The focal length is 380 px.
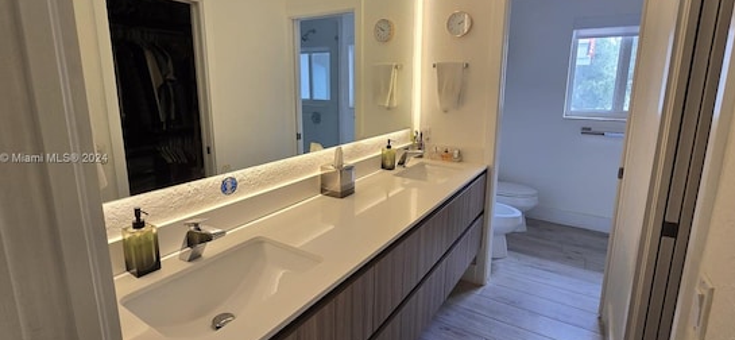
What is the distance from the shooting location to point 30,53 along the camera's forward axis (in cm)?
35

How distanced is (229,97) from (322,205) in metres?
0.61

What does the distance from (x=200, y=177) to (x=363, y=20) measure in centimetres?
134

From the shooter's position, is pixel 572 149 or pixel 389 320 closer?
pixel 389 320

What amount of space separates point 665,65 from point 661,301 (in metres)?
0.80

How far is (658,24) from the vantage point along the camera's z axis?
1.67 meters

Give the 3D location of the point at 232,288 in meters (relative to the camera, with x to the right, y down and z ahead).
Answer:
(-0.43, 0.38, 1.24)

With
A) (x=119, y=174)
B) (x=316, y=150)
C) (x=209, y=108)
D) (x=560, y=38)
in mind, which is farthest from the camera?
(x=560, y=38)

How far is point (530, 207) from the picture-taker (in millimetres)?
3495

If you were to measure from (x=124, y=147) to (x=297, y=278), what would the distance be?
0.65 metres

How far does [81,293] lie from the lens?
0.42 m

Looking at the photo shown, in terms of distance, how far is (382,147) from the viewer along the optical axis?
8.14ft

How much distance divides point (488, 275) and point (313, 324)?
2.06 meters

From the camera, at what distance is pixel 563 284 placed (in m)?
2.74

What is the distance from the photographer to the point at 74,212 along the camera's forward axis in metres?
0.41

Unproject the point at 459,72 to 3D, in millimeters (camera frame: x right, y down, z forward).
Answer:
(587, -627, 2424)

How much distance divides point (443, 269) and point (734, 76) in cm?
151

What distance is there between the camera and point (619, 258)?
201 cm

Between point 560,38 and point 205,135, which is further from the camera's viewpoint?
point 560,38

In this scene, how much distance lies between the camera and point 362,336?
51.6 inches

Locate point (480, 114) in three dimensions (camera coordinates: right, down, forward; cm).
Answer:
(73, -36, 246)

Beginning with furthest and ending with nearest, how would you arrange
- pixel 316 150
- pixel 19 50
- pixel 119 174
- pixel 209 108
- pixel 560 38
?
1. pixel 560 38
2. pixel 316 150
3. pixel 209 108
4. pixel 119 174
5. pixel 19 50
